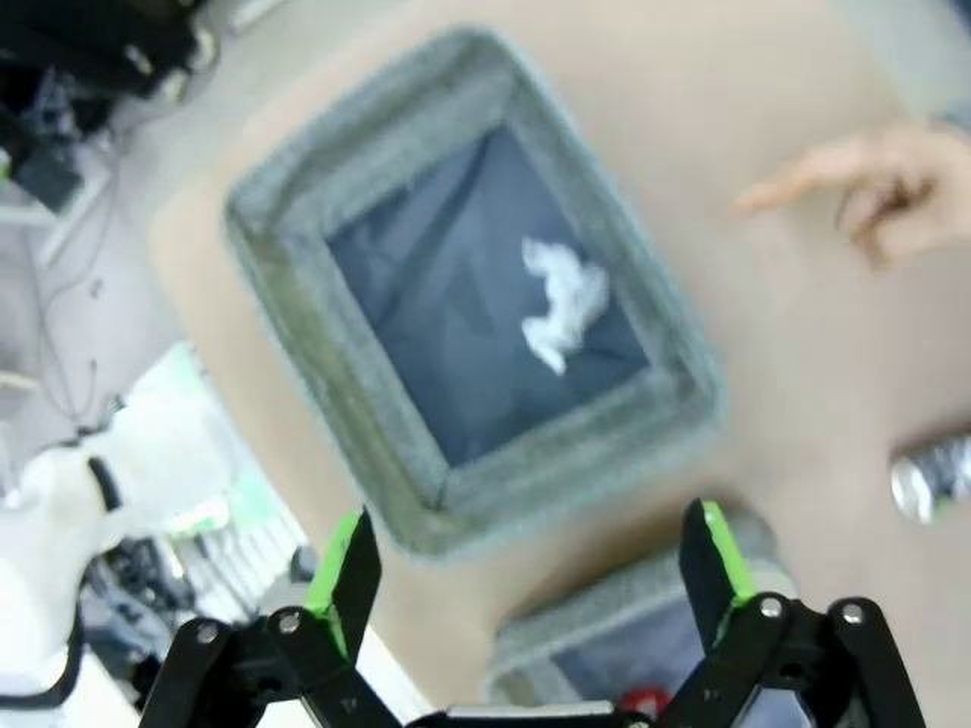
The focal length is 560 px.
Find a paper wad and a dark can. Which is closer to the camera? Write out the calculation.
Paper wad: pixel (562, 304), depth ≈ 33.8 cm
Dark can: pixel (933, 478), depth ≈ 29.0 cm
Depths: 29.0 < 33.8
Closer: dark can
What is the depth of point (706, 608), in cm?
10.8
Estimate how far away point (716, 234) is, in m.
0.35
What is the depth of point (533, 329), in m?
0.35
